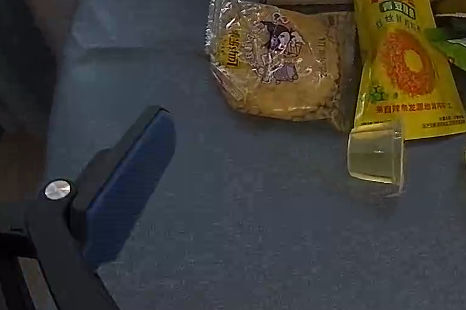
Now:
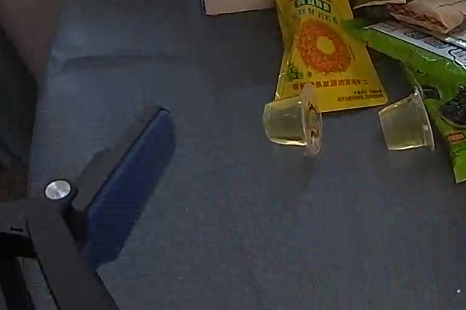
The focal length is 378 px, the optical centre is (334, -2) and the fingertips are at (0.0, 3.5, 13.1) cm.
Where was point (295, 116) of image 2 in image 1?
[384, 152]
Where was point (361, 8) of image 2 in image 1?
[446, 17]
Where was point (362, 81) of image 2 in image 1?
[446, 105]
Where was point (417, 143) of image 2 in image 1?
out of view
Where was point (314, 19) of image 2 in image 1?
[401, 28]
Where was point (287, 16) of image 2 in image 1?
[368, 20]
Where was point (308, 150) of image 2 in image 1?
[395, 190]
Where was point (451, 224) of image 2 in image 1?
out of view
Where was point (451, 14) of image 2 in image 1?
out of view
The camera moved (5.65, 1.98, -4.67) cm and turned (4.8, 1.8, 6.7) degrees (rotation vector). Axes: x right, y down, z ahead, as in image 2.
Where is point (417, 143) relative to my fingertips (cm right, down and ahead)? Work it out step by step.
In image 1: out of view, so can't triangulate
Depth: about 23.7 cm
Right of the camera: about 5.6 cm
Down from the camera: about 9.8 cm
From the fingertips = (right, down, depth) - fingertips = (5.6, 9.8, 23.7) - (0.0, 3.5, 13.1) = (5.6, 6.3, 10.6) cm
Between the fingers? no
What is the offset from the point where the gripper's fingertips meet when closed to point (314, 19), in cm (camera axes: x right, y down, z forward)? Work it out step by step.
In image 1: (401, 28)
Lens distortion: small
With the camera's turn undone = (401, 28) rotated by (-4.8, -1.8, -6.7) degrees = (394, 52)
Shift in x = 394 - 314 = 80 px
Pixels from centre = 394 - 334 = 60 px
Depth = (focal length * move right - pixels from centre * move ahead) / shift = (378 * 5.65 - 60 * (-4.67)) / 80 = (2135.7 - (-280.2)) / 80 = 2415.9 / 80 = 30.2 cm
Right of the camera = (x - centre x) * depth / focal length = (314 - 334) * 30.2 / 378 = -1.6 cm
Down from the camera = (y - centre y) * depth / focal length = (19 - (-2)) * 30.2 / 378 = 1.7 cm
From the fingertips = (right, down, depth) - fingertips = (-1.6, 1.7, 30.2) - (0.0, 3.5, 13.1) = (-1.6, -1.8, 17.1) cm
Between the fingers? no
